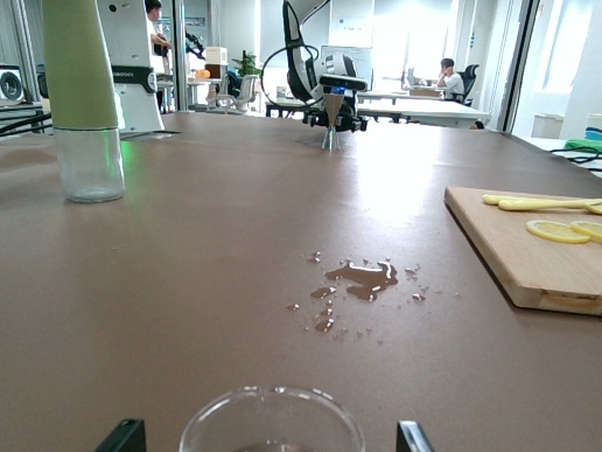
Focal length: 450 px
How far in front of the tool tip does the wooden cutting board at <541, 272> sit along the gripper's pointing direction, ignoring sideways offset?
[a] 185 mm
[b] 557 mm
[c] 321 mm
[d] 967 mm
[a] 185 mm
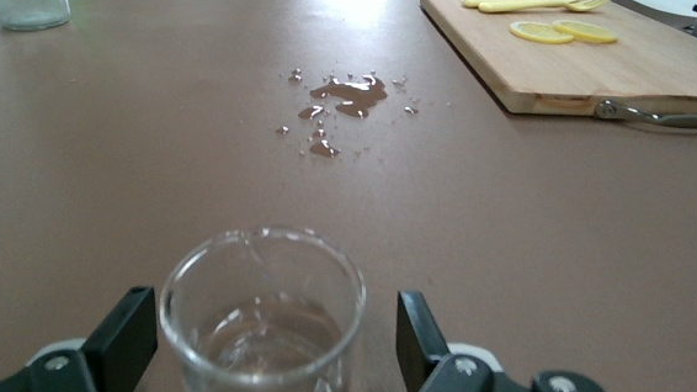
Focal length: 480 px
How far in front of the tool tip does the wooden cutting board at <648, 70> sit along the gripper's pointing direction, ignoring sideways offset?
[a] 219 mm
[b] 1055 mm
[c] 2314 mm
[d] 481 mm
[a] 219 mm
